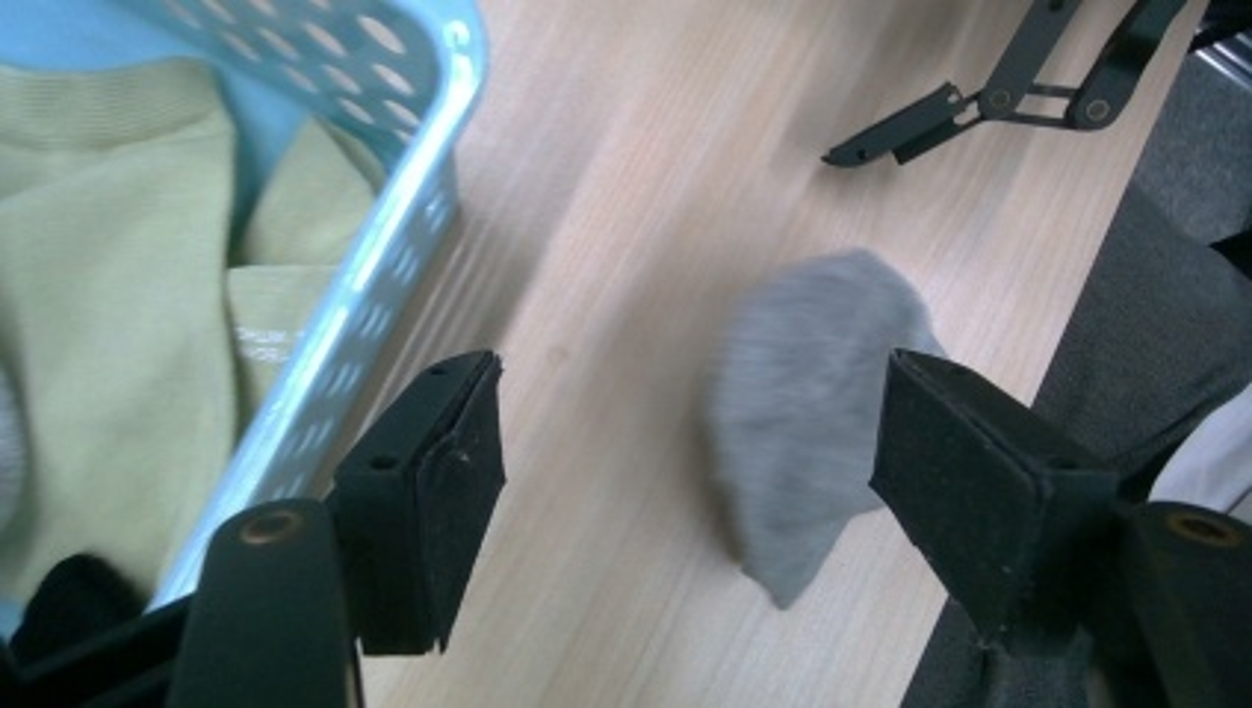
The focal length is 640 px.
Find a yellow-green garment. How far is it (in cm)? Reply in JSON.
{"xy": [101, 296], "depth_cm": 15.3}
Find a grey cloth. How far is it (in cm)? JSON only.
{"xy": [813, 399], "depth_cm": 19.5}
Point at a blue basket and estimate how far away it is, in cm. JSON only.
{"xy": [400, 222], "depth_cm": 10.1}
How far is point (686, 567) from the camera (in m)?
0.20
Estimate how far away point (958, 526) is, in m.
0.08
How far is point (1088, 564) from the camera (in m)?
0.07
